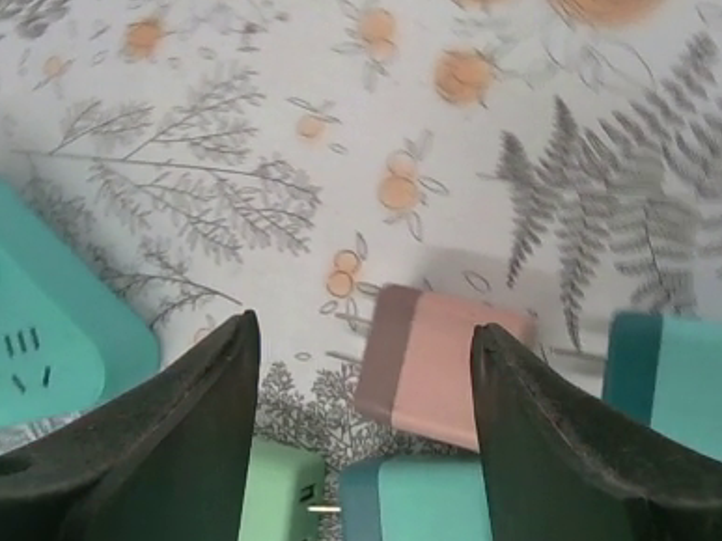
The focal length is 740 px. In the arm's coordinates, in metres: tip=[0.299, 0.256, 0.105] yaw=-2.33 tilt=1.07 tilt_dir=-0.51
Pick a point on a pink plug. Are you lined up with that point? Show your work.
Pink plug: at (444, 355)
Spot straight below the gripper: (460, 342)
Gap right in the picture ~ -0.004 m
Gap up in the picture ~ -0.004 m
Picture right, in the arm's axes = (cos(yaw), sin(yaw)) = (cos(-2.33), sin(-2.33)) = (-0.688, -0.725)
Picture up, in the arm's axes = (-sin(yaw), cos(yaw)) = (0.725, -0.688)
Move = gap right * picture right + gap up * picture up = -0.004 * (-0.688, -0.725) + (-0.004) * (0.725, -0.688) = (0.000, 0.006) m
Goal = tip + move = (0.299, 0.256) + (0.000, 0.006) = (0.299, 0.262) m
Length of the move = sqrt(0.000**2 + 0.006**2) = 0.006 m
Lined up (within 0.02 m)? 0.006 < 0.02, so yes
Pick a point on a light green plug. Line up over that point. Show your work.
Light green plug: at (278, 515)
Spot straight below the gripper: (460, 342)
Gap right in the picture ~ -0.059 m
Gap up in the picture ~ -0.053 m
Picture right, in the arm's axes = (cos(yaw), sin(yaw)) = (cos(-2.33), sin(-2.33)) = (-0.688, -0.725)
Picture up, in the arm's axes = (-sin(yaw), cos(yaw)) = (0.725, -0.688)
Move = gap right * picture right + gap up * picture up = -0.059 * (-0.688, -0.725) + (-0.053) * (0.725, -0.688) = (0.002, 0.079) m
Goal = tip + move = (0.299, 0.256) + (0.002, 0.079) = (0.301, 0.335) m
Length of the move = sqrt(0.002**2 + 0.079**2) = 0.079 m
Lined up before the move (within 0.02 m)? 0.079 >= 0.02, so no
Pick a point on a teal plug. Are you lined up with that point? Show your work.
Teal plug: at (435, 532)
Spot straight below the gripper: (460, 342)
Gap right in the picture ~ -0.008 m
Gap up in the picture ~ -0.053 m
Picture right, in the arm's axes = (cos(yaw), sin(yaw)) = (cos(-2.33), sin(-2.33)) = (-0.688, -0.725)
Picture up, in the arm's axes = (-sin(yaw), cos(yaw)) = (0.725, -0.688)
Move = gap right * picture right + gap up * picture up = -0.008 * (-0.688, -0.725) + (-0.053) * (0.725, -0.688) = (-0.033, 0.042) m
Goal = tip + move = (0.299, 0.256) + (-0.033, 0.042) = (0.266, 0.298) m
Length of the move = sqrt((-0.033)**2 + 0.042**2) = 0.053 m
Lined up (within 0.02 m)? 0.053 >= 0.02, so no
